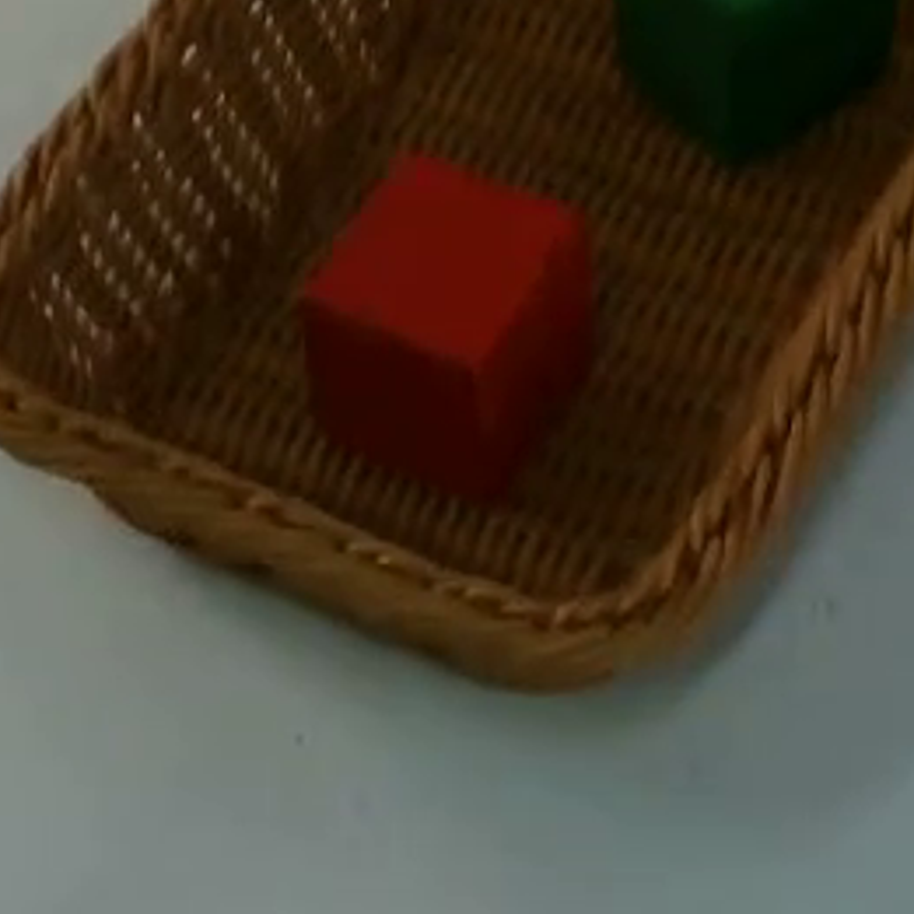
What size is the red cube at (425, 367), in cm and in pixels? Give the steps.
Physical size ≈ 7.2 cm
Edge pixels: (376, 467), (517, 185)
Apparent size = √((517 − 376)² + (467 − 185)²) = 315 px
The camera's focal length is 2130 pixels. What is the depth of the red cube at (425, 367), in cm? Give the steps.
Distance = focal length × physical size ÷ apparent size = 2130 × 7.2 ÷ 315 = 48.7 cm
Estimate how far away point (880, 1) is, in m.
0.520
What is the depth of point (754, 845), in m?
0.464
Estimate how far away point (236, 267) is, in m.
0.544
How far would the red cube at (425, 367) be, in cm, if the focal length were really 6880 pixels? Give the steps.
Distance = focal length × physical size ÷ apparent size = 6880 × 7.2 ÷ 315 = 157.3 cm
